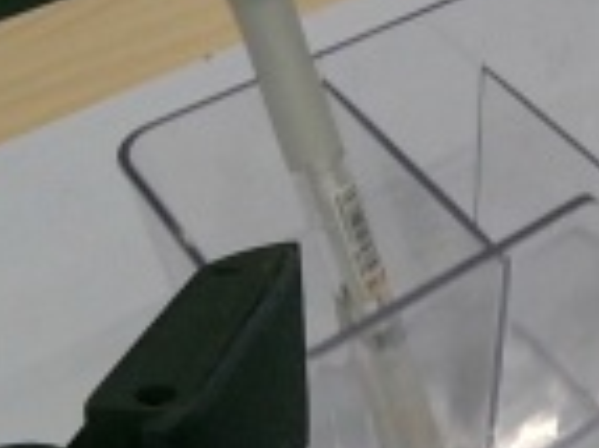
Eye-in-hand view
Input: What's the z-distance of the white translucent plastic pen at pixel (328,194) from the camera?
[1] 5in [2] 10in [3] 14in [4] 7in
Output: [4]
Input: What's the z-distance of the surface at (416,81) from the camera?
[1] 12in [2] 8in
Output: [2]
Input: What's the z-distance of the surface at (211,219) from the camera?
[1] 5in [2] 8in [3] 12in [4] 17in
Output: [2]
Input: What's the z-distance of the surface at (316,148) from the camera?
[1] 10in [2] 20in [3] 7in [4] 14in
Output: [3]
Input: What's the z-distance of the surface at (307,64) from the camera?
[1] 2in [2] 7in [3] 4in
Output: [2]
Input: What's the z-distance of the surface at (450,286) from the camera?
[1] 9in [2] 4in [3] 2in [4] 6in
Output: [4]
